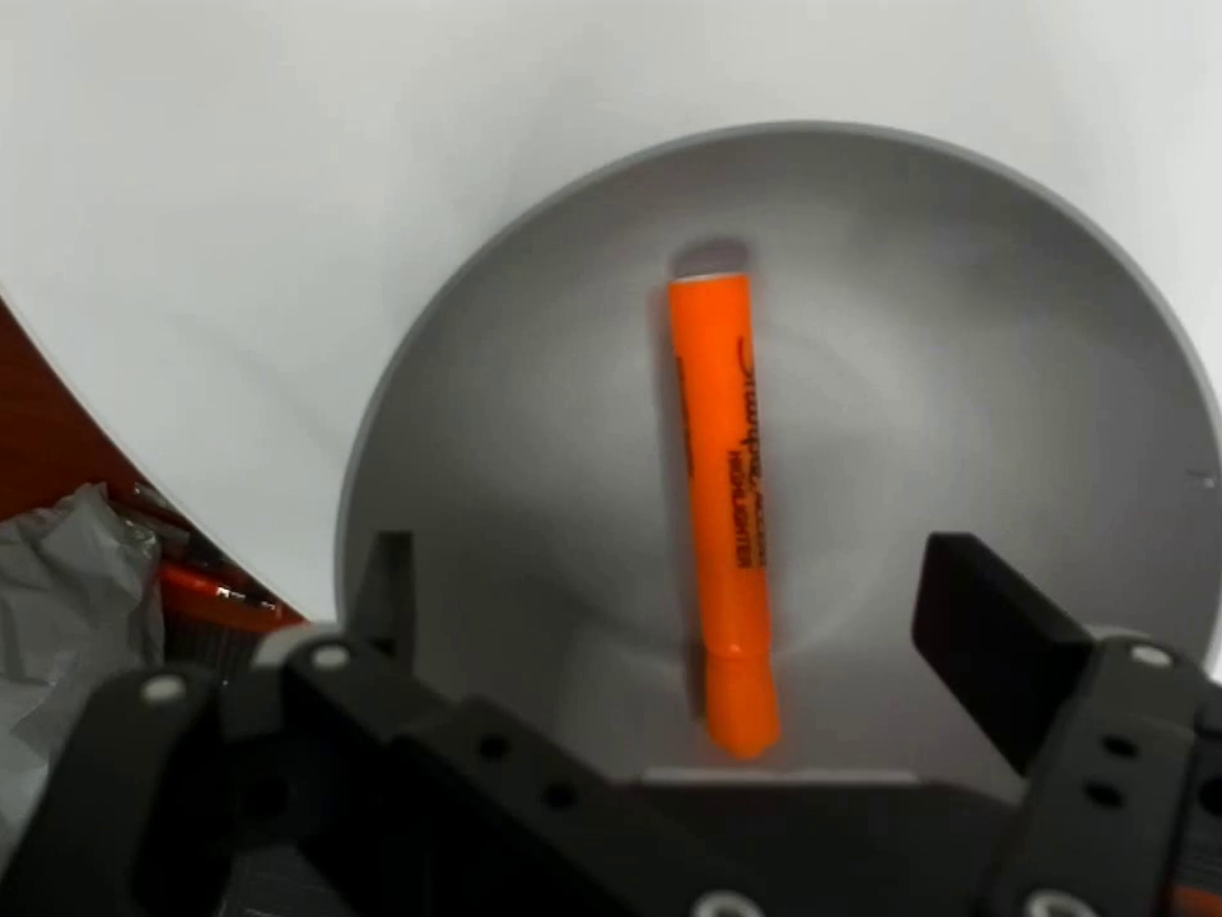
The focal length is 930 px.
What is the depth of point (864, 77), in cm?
21.9
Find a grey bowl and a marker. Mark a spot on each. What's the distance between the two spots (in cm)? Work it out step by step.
Grey bowl: at (1043, 409), depth: about 20.3 cm
Marker: at (726, 497), depth: about 20.1 cm
Gap in the image plane: about 7.2 cm
Depth gap = 20.3 - 20.1 = 0.2 cm
Straight-line distance = sqrt(gap in the image plane^2 + depth gap^2) = sqrt(7.2^2 + 0.2^2) = 7.2 cm
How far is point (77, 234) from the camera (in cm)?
22.8
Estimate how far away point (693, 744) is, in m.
0.229
